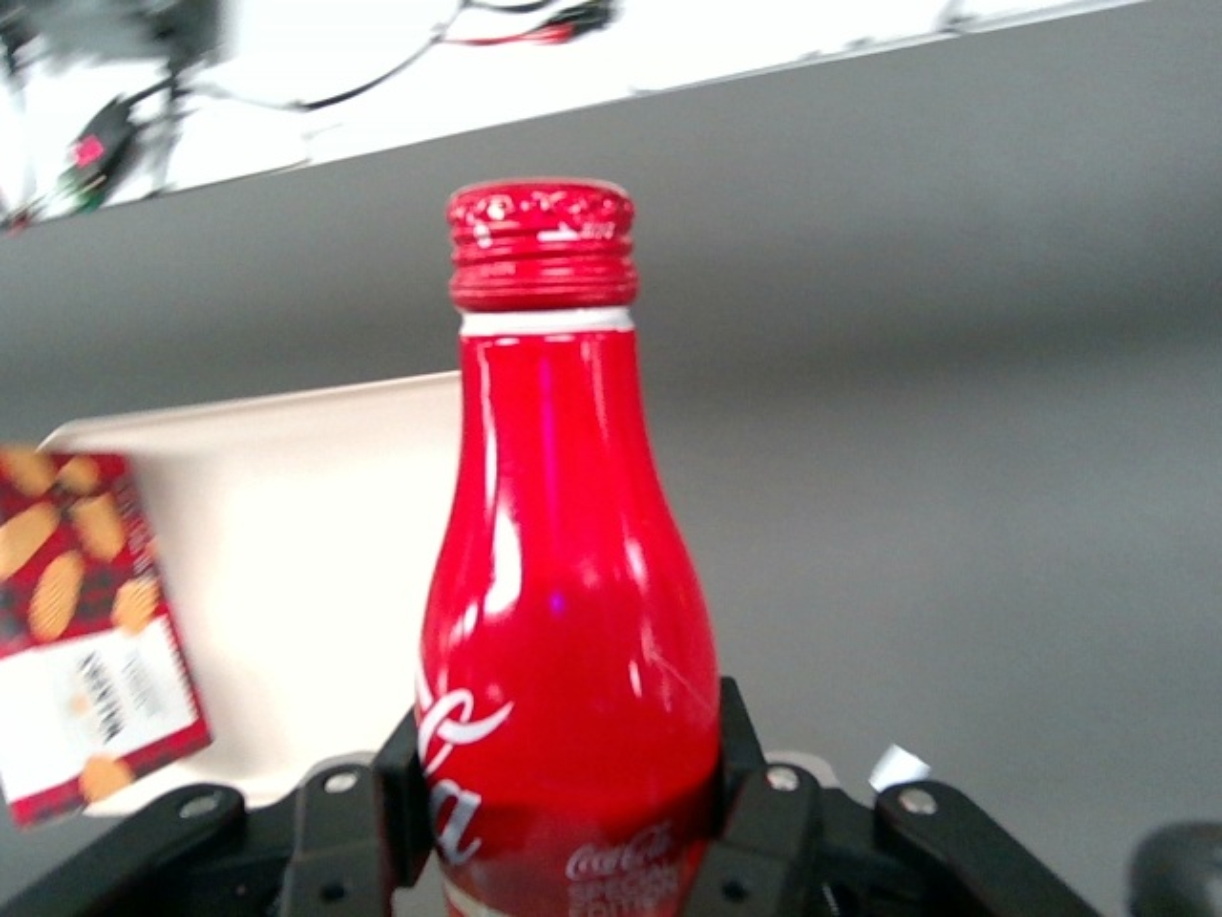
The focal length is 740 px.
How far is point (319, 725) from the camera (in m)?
0.49
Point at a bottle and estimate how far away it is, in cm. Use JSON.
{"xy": [566, 692], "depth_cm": 11.4}
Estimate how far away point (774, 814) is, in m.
0.10
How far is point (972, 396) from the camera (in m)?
0.43
